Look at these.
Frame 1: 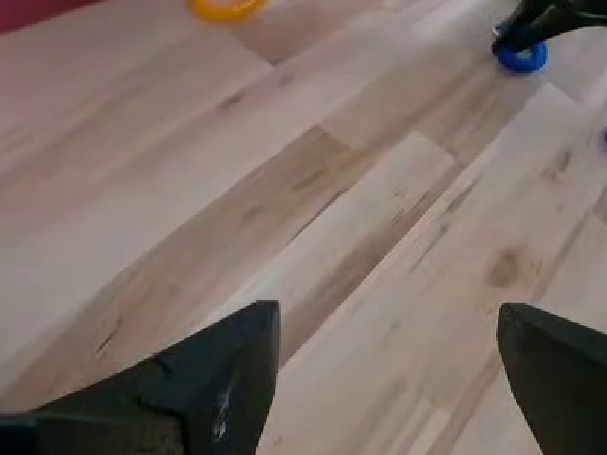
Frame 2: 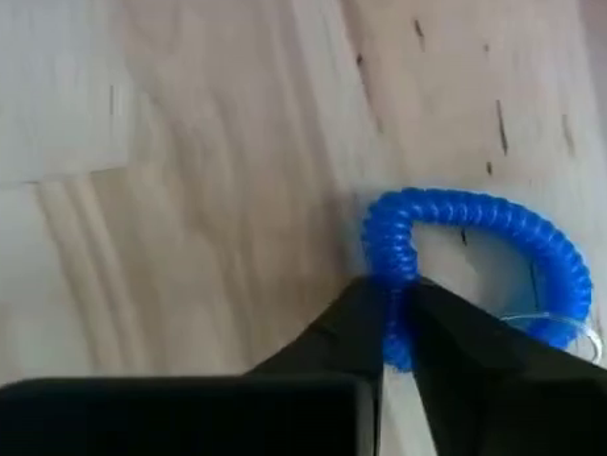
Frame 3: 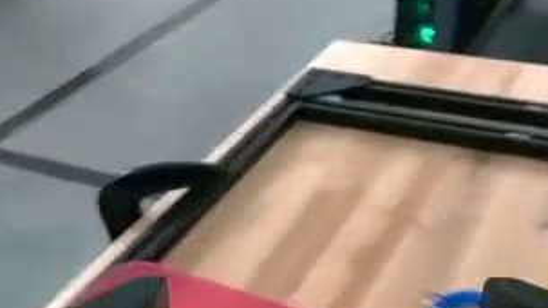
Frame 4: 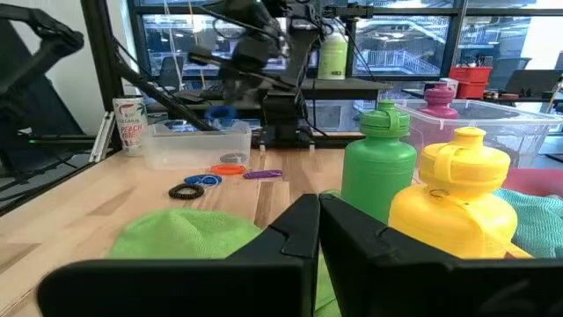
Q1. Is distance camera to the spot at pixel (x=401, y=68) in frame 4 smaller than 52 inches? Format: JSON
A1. {"answer": false}

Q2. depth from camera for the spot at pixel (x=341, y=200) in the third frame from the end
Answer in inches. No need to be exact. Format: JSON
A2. {"answer_in": 4}

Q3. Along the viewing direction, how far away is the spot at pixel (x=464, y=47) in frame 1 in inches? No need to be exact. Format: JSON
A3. {"answer_in": 14}

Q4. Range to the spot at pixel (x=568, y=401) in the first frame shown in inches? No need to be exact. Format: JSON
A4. {"answer_in": 3}

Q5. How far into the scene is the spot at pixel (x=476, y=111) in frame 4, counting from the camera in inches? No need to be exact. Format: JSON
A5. {"answer_in": 21}

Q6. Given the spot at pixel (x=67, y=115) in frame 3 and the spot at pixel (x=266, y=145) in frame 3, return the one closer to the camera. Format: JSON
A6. {"answer": "spot at pixel (x=266, y=145) in frame 3"}

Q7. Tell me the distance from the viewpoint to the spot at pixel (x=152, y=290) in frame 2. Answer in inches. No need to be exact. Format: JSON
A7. {"answer_in": 4}

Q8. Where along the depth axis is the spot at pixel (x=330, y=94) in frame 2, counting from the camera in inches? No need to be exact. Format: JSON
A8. {"answer_in": 3}

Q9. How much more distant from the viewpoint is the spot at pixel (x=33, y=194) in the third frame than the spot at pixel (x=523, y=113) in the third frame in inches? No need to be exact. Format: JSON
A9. {"answer_in": 51}

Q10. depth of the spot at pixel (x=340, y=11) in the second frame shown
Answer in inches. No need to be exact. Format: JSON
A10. {"answer_in": 3}

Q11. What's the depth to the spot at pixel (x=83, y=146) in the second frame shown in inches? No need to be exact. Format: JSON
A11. {"answer_in": 4}

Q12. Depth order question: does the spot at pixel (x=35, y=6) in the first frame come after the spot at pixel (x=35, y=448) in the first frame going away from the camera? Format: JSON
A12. {"answer": true}

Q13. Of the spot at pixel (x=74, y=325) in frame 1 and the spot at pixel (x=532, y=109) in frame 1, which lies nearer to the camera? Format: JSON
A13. {"answer": "spot at pixel (x=74, y=325) in frame 1"}

